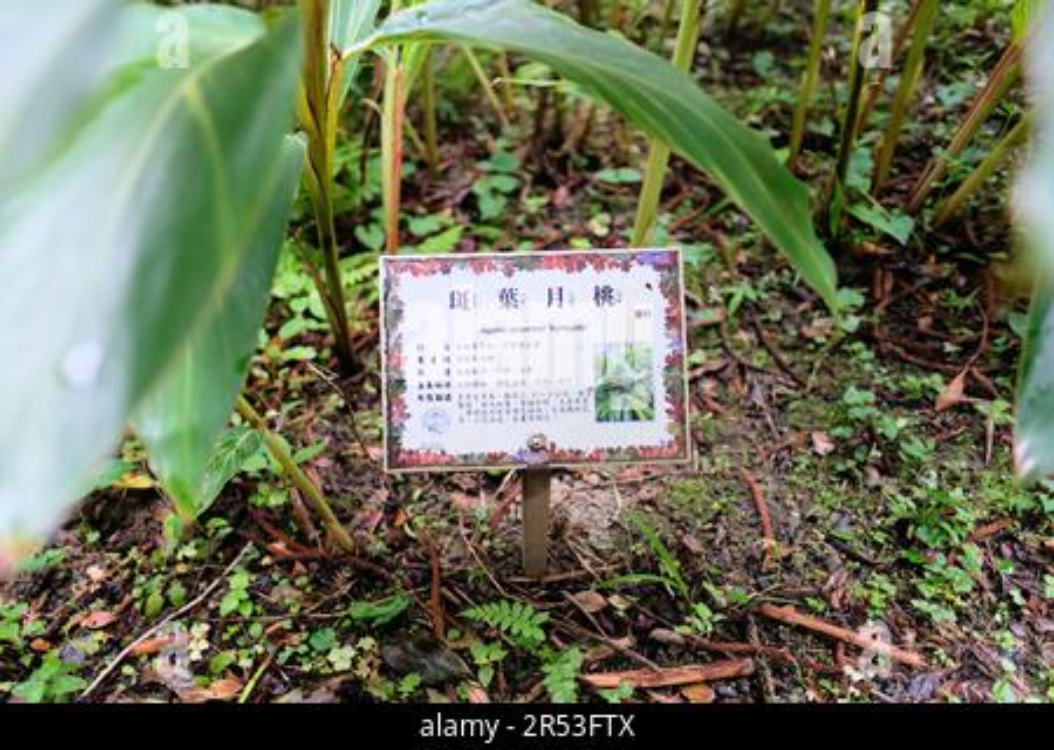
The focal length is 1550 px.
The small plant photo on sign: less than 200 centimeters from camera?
Yes
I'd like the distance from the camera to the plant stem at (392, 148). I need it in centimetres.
The camera is 114.3 centimeters from the plant stem at (392, 148).
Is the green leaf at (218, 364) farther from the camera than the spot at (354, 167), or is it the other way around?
The spot at (354, 167), it's more distant.
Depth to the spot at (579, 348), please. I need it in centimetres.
Somewhere near 100.5 centimeters.
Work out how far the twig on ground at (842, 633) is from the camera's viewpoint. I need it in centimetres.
Its depth is about 108.6 centimeters.
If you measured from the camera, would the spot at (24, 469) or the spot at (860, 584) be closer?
The spot at (24, 469), I think.
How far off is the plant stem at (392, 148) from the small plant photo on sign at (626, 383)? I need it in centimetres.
I get 27.4 centimeters.
